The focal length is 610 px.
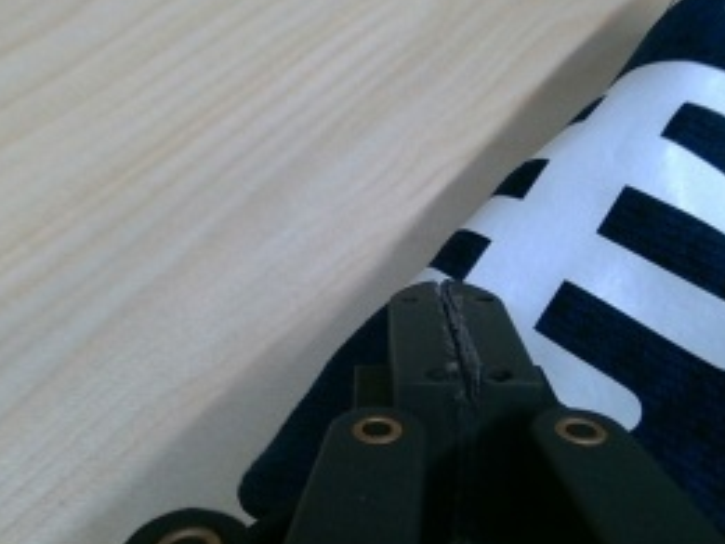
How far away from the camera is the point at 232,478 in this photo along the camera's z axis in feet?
0.395

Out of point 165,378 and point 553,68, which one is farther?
point 553,68

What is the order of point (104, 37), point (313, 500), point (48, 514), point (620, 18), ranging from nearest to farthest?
1. point (313, 500)
2. point (48, 514)
3. point (104, 37)
4. point (620, 18)

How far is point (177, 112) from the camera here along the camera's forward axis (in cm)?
16.3

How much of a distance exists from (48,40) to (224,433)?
119mm

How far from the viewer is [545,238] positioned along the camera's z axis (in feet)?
0.431

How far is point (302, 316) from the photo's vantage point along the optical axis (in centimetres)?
14.2

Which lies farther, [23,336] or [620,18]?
[620,18]

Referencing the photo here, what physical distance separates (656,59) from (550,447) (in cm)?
13.5

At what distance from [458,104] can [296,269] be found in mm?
71

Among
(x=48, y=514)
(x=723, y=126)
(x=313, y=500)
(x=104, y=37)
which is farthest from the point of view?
(x=104, y=37)

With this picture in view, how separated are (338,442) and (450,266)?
6.8 centimetres

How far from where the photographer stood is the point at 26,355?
13.2 centimetres

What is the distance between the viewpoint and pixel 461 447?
79 millimetres

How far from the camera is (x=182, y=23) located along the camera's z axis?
0.579 feet

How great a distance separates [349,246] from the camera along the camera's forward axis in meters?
0.151

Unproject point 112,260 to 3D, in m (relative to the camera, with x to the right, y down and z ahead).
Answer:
(-0.058, -0.002, 0.143)

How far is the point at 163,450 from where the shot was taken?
0.126m

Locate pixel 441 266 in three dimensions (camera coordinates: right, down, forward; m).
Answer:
(0.018, -0.001, 0.133)

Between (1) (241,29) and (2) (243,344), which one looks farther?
(1) (241,29)

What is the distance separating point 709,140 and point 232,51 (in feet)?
0.418

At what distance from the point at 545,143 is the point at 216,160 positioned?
92 millimetres

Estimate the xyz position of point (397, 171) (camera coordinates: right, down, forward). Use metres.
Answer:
(0.010, -0.027, 0.163)
